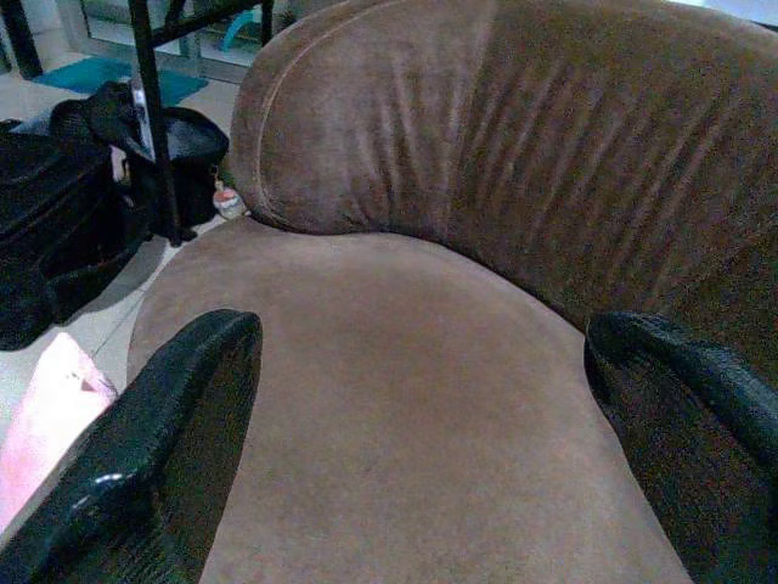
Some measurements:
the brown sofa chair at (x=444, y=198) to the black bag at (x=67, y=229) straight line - 75 centimetres
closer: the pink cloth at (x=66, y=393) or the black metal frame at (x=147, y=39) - the pink cloth
